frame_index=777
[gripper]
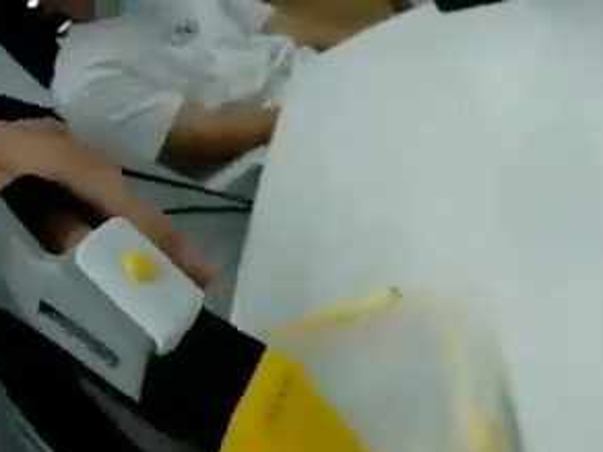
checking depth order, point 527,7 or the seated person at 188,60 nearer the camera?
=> Point 527,7.
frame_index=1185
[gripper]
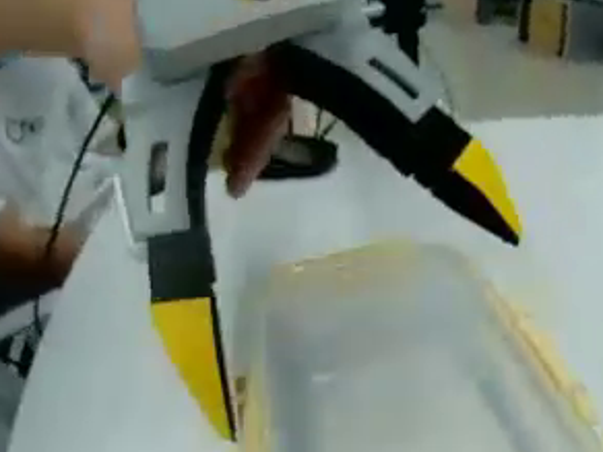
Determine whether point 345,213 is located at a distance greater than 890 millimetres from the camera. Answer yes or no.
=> No.
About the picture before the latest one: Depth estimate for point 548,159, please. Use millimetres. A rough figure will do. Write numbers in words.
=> Two hundred forty-one millimetres.
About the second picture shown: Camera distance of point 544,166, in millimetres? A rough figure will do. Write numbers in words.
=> Four hundred two millimetres.
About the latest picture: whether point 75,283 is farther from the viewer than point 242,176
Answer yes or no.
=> Yes.
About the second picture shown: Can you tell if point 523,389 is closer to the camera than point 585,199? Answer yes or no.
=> Yes.
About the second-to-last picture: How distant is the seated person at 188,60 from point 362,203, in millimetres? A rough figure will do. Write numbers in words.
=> Six hundred nine millimetres.
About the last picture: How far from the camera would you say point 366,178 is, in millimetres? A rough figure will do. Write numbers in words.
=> Four hundred thirty-five millimetres.
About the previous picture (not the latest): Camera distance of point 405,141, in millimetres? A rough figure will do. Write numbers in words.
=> Three hundred thirty-eight millimetres.
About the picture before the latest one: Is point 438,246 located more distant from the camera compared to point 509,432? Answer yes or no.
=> Yes.
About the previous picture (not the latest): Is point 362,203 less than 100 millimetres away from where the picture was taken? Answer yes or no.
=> No.
